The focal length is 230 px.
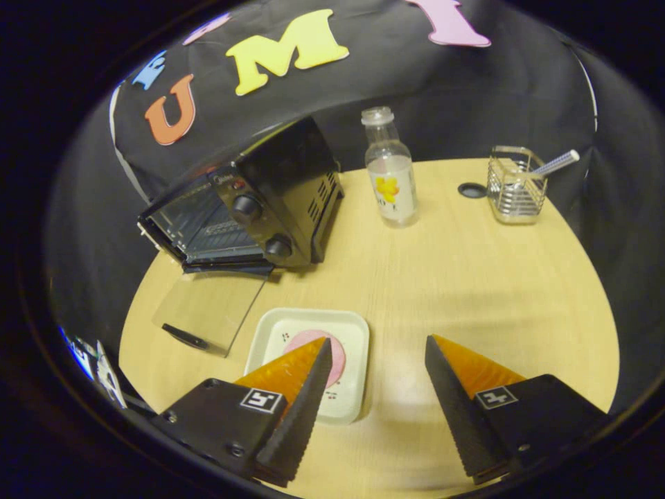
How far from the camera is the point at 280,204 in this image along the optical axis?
10.33 inches

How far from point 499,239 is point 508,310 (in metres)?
0.124

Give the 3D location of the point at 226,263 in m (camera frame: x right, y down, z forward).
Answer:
(-0.201, 0.027, 0.386)

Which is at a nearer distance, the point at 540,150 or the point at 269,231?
the point at 269,231

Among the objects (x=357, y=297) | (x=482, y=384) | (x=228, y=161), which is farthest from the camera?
(x=357, y=297)

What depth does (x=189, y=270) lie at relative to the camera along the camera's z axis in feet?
1.421

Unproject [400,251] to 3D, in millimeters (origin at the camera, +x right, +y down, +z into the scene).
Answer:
(95, 3, 303)

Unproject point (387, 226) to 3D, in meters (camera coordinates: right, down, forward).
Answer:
(0.087, -0.043, 0.346)

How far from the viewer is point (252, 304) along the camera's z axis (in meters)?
0.338

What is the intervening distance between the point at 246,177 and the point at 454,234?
0.285m

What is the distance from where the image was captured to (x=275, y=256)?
0.944ft

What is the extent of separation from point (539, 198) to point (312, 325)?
1.244ft

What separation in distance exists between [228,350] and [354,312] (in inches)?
8.66

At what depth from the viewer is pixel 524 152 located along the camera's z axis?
0.220 m

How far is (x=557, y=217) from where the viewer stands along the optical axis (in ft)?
0.716

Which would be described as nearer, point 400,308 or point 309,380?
point 309,380

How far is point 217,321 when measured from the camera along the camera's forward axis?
347mm

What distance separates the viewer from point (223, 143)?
59.5 centimetres

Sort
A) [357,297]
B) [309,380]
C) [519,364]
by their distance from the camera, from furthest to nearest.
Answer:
1. [357,297]
2. [519,364]
3. [309,380]

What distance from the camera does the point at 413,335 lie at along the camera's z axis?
211 millimetres

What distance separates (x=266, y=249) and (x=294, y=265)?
55mm

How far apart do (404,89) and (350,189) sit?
0.334 m

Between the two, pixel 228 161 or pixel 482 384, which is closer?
pixel 482 384
